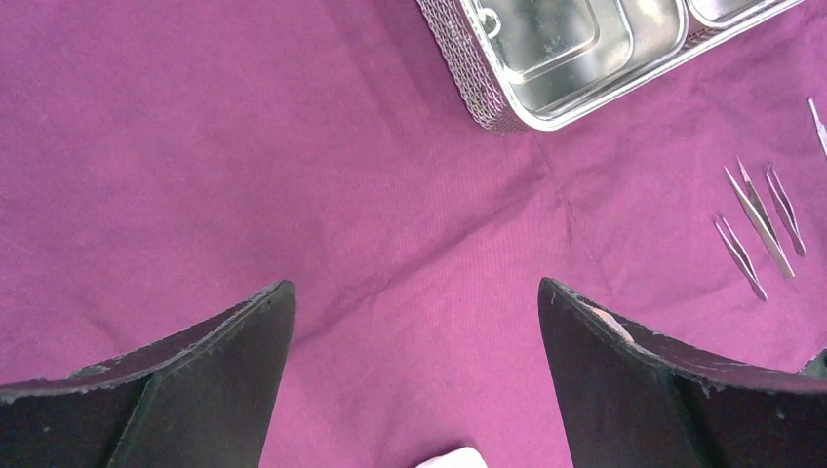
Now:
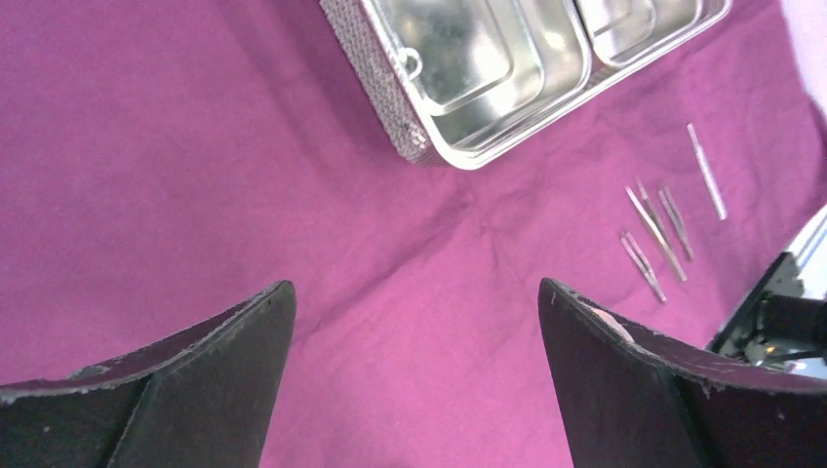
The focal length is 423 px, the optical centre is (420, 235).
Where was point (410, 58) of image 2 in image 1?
[488, 17]
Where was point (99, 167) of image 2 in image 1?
[205, 124]
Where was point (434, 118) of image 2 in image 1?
[511, 84]
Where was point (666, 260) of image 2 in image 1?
[771, 252]
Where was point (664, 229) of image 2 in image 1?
[769, 217]
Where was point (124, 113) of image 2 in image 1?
[226, 76]
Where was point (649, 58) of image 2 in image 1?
[760, 17]
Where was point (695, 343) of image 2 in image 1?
[804, 350]
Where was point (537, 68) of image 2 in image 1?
[627, 35]
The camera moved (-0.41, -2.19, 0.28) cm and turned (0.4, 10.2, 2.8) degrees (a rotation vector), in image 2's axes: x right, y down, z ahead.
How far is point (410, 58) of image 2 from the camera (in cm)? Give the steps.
In image 1: (488, 17)
Lens distortion: small
With the camera's turn undone = (488, 17) rotated by (-0.4, -10.2, -2.8) degrees = (402, 22)
Disparity in y = 22 - 58 = -36 px
Pixels from centre = 22 - 235 = -213 px
Depth = (focal length * move down - pixels from centre * move ahead) / disparity = (423 * (-2.19) - (-213) * 0.28) / (-36) = (-926.37 - (-59.64)) / (-36) = -866.73 / (-36) = 24.1 cm
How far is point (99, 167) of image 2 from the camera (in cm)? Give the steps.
In image 1: (205, 124)
Lens distortion: small
With the camera's turn undone = (205, 124) rotated by (-0.4, -10.2, -2.8) degrees = (94, 128)
Disparity in y = 128 - 167 = -39 px
Pixels from centre = 128 - 235 = -107 px
Depth = (focal length * move down - pixels from centre * move ahead) / disparity = (423 * (-2.19) - (-107) * 0.28) / (-39) = (-926.37 - (-29.96)) / (-39) = -896.41 / (-39) = 23.0 cm
